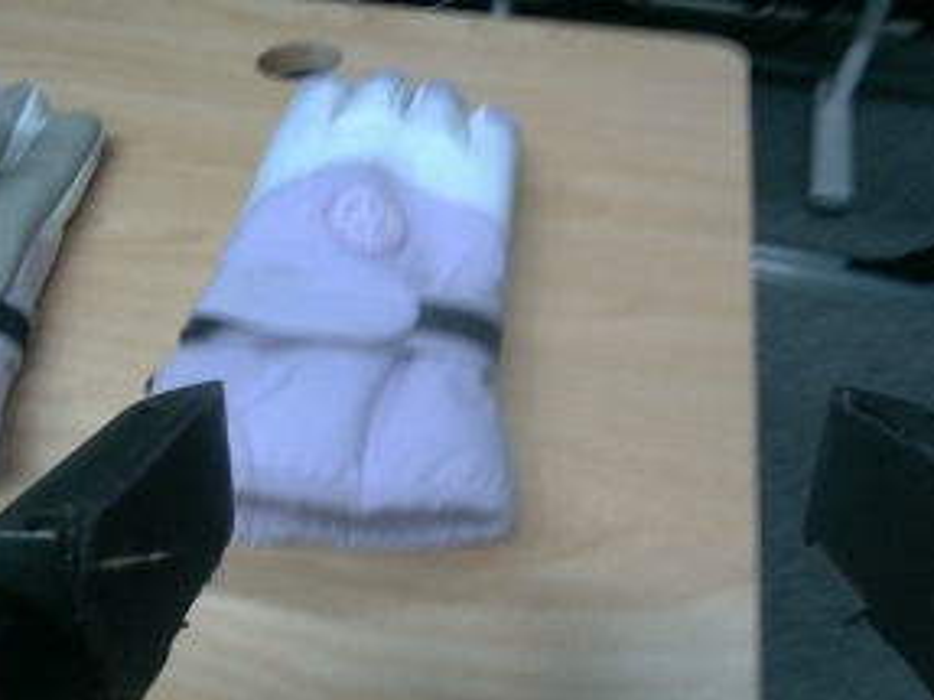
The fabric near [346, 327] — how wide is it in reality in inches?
3.7
